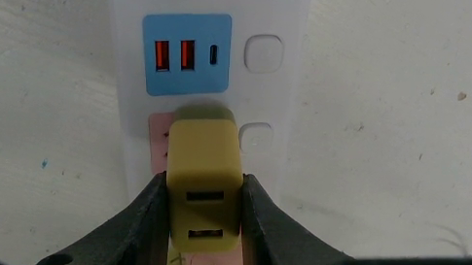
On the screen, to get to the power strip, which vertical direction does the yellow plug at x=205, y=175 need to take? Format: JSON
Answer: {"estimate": "up"}
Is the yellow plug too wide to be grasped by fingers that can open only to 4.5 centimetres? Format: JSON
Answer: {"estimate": false}
